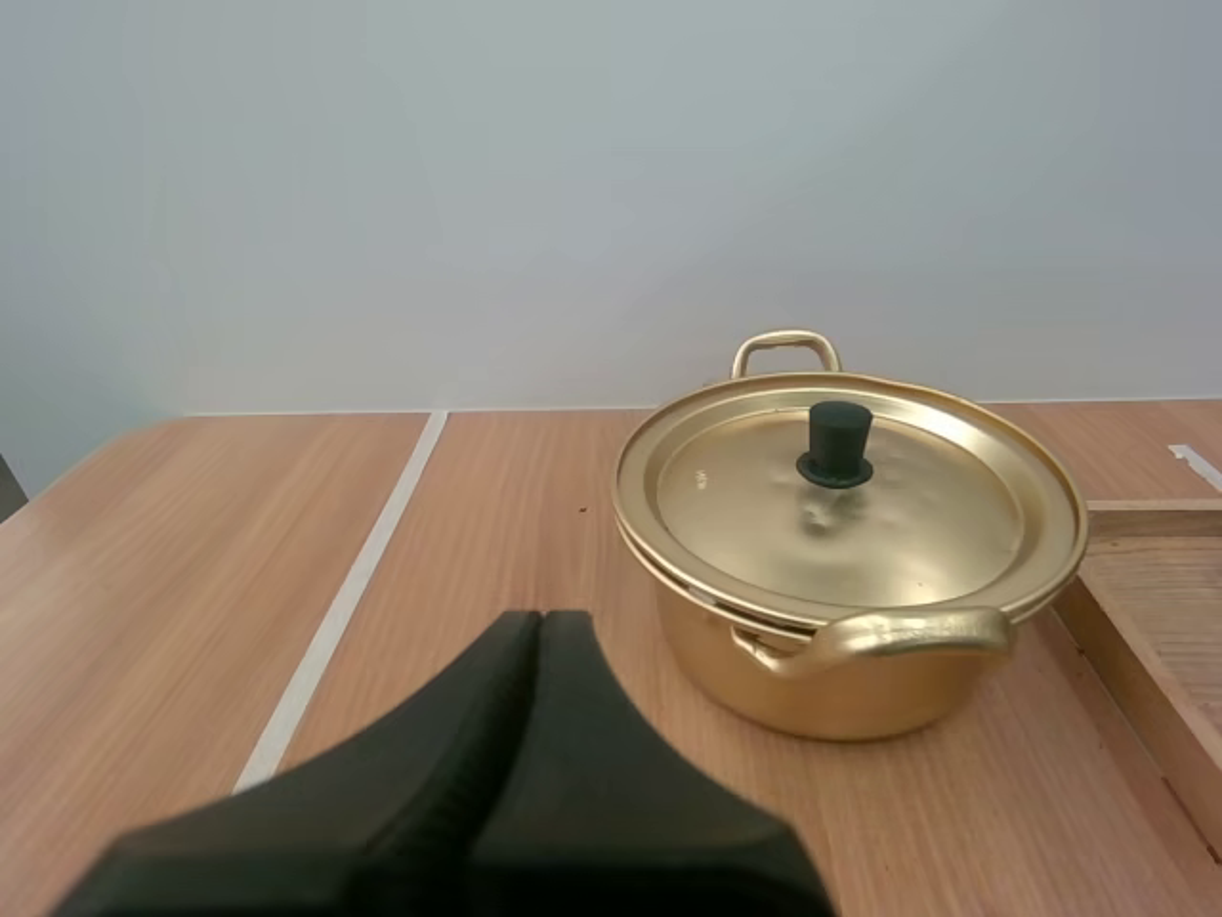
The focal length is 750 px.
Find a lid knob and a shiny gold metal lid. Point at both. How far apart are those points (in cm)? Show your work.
Lid knob: at (837, 467), depth: about 26.7 cm
Shiny gold metal lid: at (965, 516), depth: about 25.8 cm
Difference in the image plane: about 4.6 cm
Depth difference = 26.7 - 25.8 = 0.9 cm
Straight-line distance = sqrt(difference in the image plane^2 + depth difference^2) = sqrt(4.6^2 + 0.9^2) = 4.7 cm
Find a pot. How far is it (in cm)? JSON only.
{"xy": [850, 535], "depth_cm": 24.8}
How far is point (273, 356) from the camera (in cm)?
48.6
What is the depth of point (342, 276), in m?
0.455
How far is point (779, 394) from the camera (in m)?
0.339
